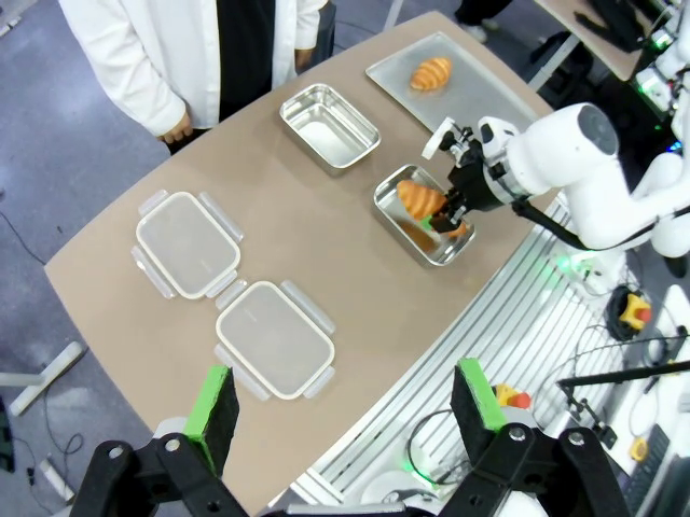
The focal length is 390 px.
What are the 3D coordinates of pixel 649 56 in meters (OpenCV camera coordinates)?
(1.524, -1.040, 1.313)

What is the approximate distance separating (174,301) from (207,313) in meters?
0.064

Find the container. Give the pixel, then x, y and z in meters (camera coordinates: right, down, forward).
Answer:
(385,208), at (0.077, -0.106, 0.733)

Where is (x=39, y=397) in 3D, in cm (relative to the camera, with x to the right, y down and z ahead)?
(-132.1, 57.9, 125.0)

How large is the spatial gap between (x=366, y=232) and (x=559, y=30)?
3.106 metres

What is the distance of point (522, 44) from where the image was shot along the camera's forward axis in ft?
7.565

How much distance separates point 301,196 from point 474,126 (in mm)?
448

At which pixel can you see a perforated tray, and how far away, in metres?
(474, 81), 0.890 metres

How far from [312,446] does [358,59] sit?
0.831 meters

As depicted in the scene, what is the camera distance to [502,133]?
509 mm

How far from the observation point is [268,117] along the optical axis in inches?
29.77

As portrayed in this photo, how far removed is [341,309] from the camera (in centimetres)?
67.3

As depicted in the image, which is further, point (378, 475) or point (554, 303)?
point (554, 303)

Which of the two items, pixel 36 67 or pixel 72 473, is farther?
pixel 36 67

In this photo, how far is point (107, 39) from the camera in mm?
477

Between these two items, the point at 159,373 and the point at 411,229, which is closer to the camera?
the point at 159,373

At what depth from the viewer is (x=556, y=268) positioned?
939mm

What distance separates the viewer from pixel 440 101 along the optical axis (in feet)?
2.774

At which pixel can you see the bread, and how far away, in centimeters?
(421, 198), 65.1 centimeters

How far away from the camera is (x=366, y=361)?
0.656 meters
